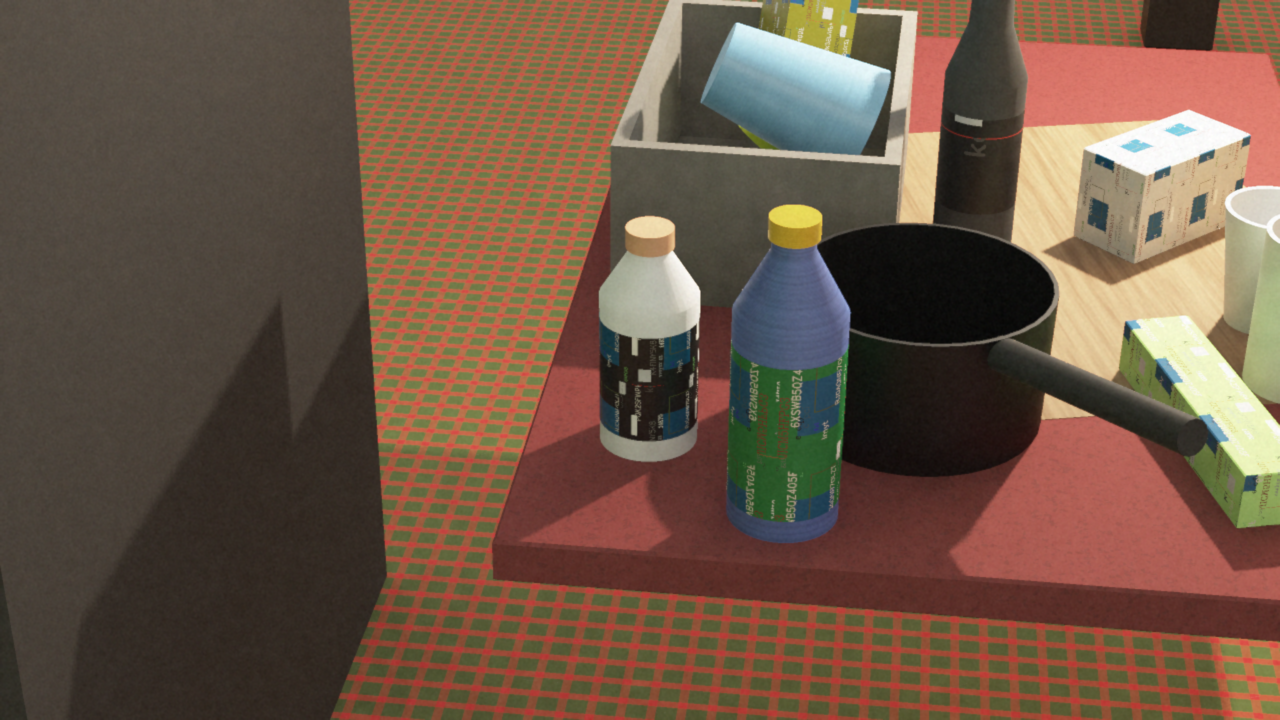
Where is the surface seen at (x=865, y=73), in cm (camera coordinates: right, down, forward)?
(15.9, -20.2, 149.4)

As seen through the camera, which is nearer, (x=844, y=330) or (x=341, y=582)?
(x=844, y=330)

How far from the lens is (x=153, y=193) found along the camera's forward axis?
1.54 m

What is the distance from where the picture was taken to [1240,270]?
1467mm

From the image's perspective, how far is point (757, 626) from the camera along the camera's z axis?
7.587 ft

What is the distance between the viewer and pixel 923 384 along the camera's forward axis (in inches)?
50.85

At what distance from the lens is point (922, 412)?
130.2cm

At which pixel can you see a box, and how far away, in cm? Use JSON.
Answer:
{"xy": [1159, 185], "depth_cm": 156.0}

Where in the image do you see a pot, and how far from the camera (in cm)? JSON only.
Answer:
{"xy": [970, 383], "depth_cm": 129.4}

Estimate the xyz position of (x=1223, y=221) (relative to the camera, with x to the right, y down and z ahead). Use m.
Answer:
(0.449, -0.106, 1.632)

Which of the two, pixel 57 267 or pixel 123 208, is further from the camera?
pixel 123 208

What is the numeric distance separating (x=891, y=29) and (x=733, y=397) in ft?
1.85

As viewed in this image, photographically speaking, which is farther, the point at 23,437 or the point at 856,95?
the point at 856,95

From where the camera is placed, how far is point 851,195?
57.55 inches

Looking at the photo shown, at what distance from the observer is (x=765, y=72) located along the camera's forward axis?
4.861ft

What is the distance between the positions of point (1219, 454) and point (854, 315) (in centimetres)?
27.1

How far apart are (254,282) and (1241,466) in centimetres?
88.1

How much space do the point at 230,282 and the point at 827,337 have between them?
69.6 cm

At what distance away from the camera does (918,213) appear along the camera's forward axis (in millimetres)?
1655
